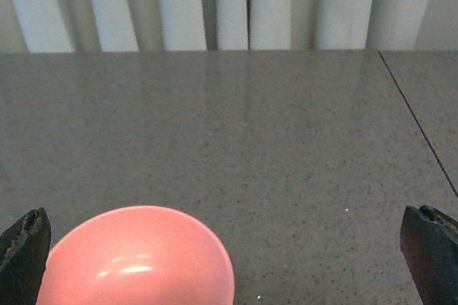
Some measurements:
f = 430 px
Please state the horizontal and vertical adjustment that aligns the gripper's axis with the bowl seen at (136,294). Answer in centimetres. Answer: left 4.0 centimetres; down 21.8 centimetres
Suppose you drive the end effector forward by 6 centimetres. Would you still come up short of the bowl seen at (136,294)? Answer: yes
